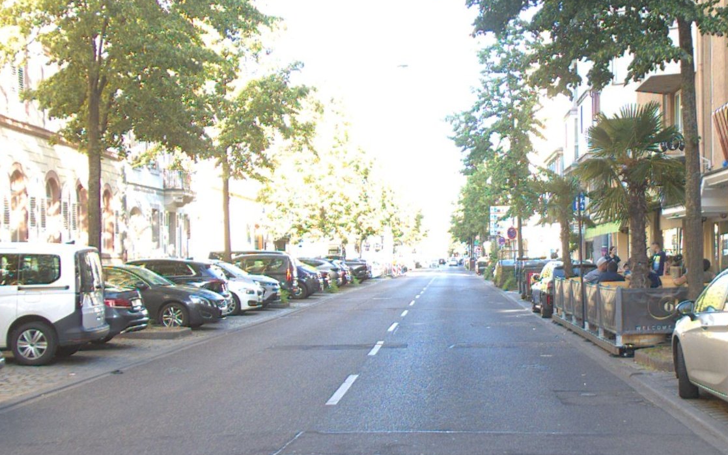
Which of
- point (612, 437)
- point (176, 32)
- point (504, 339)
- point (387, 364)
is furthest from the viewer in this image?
point (176, 32)

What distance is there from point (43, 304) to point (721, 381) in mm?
10759

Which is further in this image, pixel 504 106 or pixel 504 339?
pixel 504 106

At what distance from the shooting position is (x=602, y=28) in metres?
16.7

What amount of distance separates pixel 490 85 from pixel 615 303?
36517mm

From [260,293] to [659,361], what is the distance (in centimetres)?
1950

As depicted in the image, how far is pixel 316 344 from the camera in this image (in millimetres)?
19286

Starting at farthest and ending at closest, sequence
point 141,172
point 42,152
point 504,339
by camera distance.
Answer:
1. point 141,172
2. point 42,152
3. point 504,339

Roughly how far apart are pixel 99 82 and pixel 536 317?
12.0m

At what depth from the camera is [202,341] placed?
68.7ft

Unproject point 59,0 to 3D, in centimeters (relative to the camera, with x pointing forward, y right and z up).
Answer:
(1910, -526, 375)

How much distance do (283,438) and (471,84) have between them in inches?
1704

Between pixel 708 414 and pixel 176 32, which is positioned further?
pixel 176 32

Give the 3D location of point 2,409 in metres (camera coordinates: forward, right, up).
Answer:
(11.92, -3.93, -1.91)

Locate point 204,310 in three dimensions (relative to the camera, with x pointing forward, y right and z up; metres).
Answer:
(24.62, -3.64, -1.83)

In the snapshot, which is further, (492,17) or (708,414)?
(492,17)

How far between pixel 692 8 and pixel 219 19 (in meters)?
13.9

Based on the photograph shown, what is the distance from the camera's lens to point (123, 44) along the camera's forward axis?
21.4 metres

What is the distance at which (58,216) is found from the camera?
34.6 meters

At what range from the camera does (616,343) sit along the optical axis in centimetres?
1621

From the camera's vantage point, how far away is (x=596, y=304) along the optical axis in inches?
738

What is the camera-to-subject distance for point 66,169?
35.2 meters

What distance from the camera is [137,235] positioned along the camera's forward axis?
143ft
